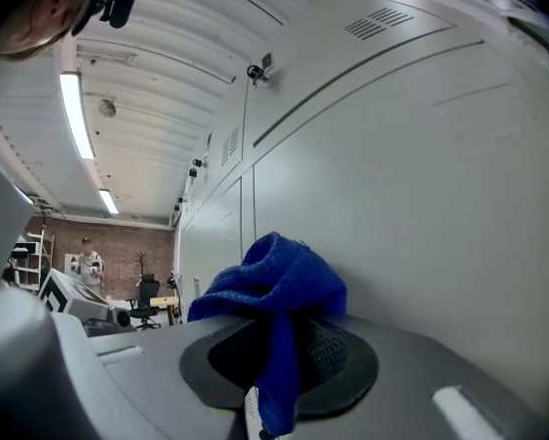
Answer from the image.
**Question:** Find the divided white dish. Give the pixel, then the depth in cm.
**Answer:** no divided white dish visible

**Question:** Where in the image do you see the cloth, and how far from the camera (in cm)?
**Answer:** (274,276), 8 cm

